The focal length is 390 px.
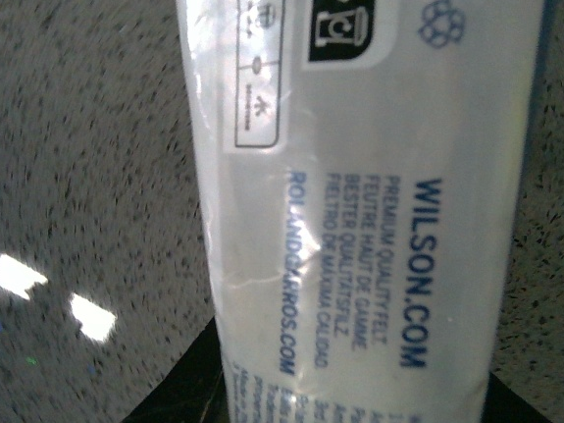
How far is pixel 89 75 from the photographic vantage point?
0.489 ft

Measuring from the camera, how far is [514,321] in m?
0.131

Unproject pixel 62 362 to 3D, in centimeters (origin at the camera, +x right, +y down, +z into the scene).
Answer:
(-8.8, 6.1, 15.5)

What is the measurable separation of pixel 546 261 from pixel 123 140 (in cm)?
15.5

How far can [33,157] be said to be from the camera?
0.153 m

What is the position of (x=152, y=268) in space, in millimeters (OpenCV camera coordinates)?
(-50, 22, 149)

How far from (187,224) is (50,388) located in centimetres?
8.9

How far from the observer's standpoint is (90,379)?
0.503ft

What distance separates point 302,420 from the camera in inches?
2.40

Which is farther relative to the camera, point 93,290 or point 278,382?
point 93,290

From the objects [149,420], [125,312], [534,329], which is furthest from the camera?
[125,312]

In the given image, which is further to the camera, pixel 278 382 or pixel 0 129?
pixel 0 129

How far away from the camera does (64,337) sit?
6.09 inches

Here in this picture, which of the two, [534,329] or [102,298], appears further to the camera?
[102,298]

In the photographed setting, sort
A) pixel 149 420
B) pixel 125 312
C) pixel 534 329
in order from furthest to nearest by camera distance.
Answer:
1. pixel 125 312
2. pixel 534 329
3. pixel 149 420

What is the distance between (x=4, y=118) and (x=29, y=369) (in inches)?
4.04

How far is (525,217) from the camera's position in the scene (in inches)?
5.11

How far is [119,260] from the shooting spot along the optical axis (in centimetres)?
15.1

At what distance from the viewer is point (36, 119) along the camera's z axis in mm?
152

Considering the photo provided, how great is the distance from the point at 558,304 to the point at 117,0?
7.53 inches

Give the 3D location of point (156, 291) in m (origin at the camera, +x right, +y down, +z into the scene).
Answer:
(-0.048, 0.031, 0.149)

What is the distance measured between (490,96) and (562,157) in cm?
10.0

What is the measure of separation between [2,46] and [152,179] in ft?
0.277
